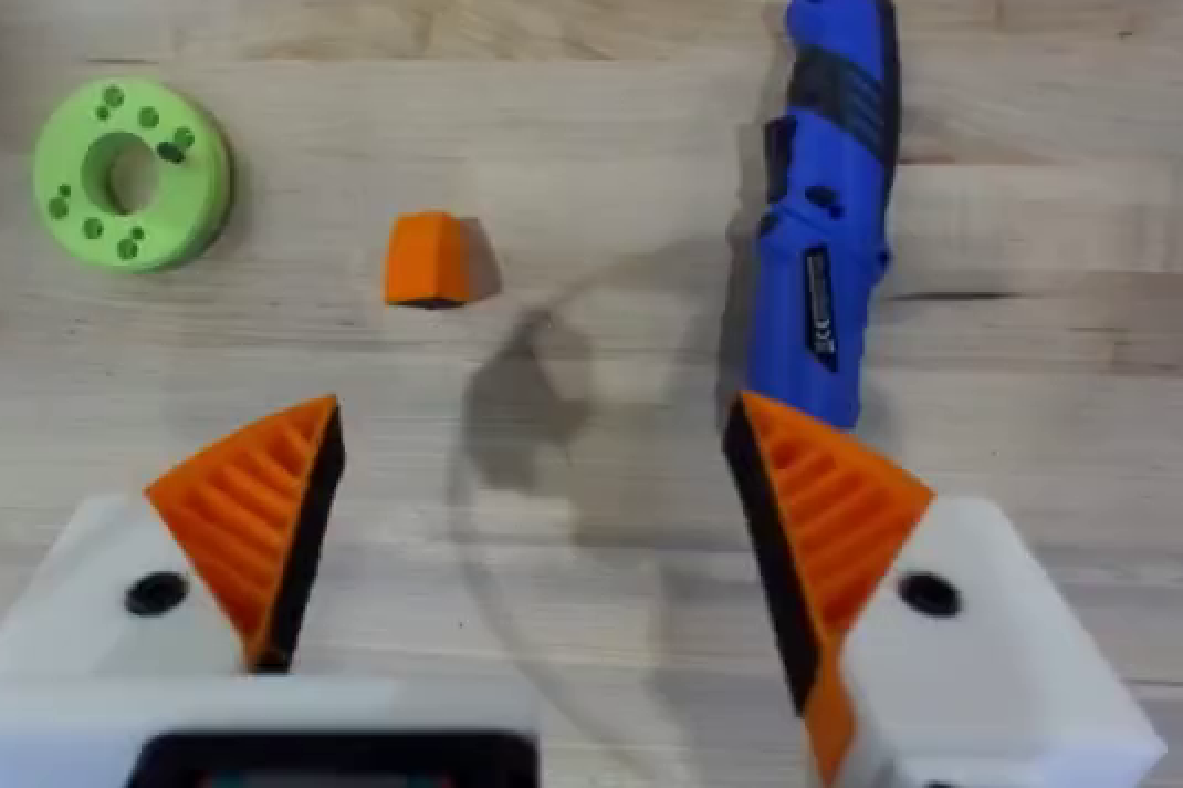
**Edge to edge, how wide is the bright green disc?**
9.1 cm.

**Out of the bright green disc and the blue screwdriver, which one is the farther away?**
The bright green disc.

